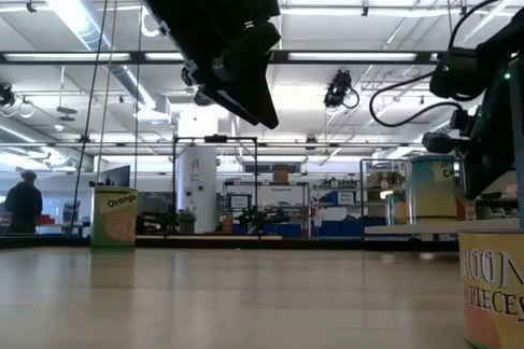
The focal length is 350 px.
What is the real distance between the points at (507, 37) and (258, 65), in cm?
38.6
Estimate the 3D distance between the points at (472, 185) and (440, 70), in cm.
18.7
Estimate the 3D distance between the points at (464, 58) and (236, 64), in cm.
43.3
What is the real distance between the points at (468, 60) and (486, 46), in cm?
3.1
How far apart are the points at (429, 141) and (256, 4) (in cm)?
34.8
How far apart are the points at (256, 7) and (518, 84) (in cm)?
38.4
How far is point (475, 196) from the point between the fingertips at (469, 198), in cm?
1.1
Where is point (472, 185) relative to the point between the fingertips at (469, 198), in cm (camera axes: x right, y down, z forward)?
-1.0, -2.1, -2.4
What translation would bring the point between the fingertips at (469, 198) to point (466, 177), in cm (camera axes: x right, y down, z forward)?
-1.1, -3.5, -0.8
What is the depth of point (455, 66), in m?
0.529
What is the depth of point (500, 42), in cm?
47.8
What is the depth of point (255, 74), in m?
0.337
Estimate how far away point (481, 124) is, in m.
0.515
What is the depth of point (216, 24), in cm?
32.8
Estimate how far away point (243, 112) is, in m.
0.410
